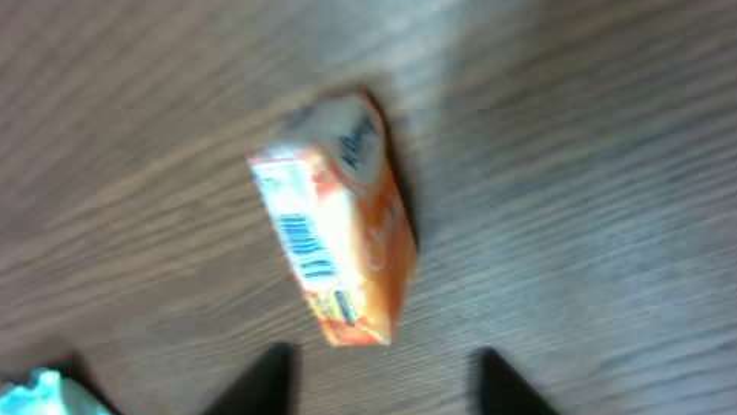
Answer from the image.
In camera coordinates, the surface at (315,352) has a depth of 25.3cm.
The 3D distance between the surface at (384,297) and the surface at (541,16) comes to 10.4cm.
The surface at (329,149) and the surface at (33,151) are 16.9cm apart.
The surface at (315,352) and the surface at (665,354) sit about 15.8cm from each other.
